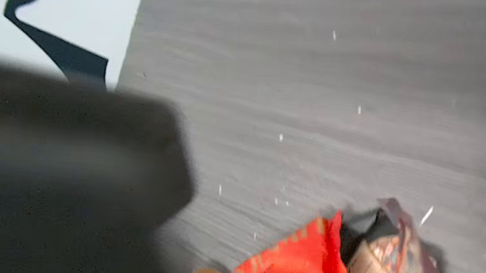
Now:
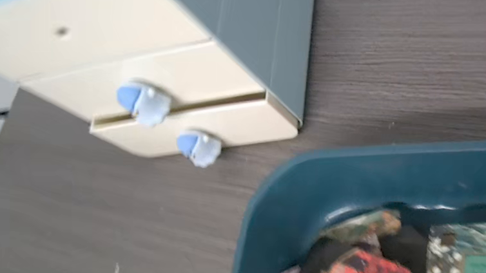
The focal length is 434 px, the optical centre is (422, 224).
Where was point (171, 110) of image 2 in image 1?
out of view
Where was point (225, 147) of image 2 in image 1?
out of view
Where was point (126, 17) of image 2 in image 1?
out of view
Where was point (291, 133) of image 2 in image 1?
out of view
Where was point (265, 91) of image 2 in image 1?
out of view
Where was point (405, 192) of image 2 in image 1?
out of view
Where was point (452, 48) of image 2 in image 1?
out of view
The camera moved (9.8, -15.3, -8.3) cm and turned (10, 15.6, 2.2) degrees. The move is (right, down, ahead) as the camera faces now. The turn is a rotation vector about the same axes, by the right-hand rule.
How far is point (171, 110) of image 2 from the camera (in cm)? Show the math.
Same point in image 1: out of view, so can't triangulate
Estimated depth ~ 33.3 cm
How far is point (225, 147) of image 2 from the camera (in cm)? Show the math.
Same point in image 1: out of view, so can't triangulate
Estimated depth ~ 38.5 cm
